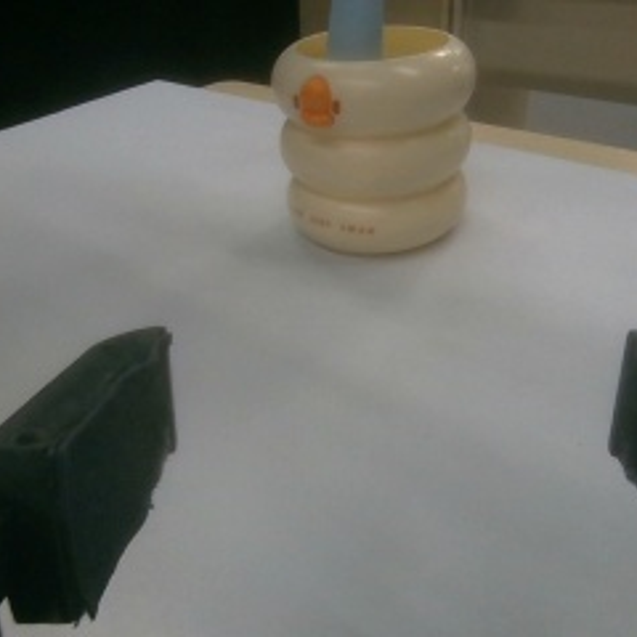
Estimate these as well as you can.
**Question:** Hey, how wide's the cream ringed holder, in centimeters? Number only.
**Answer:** 9.6

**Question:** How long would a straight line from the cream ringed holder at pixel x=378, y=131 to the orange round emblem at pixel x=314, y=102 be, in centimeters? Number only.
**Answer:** 3.3

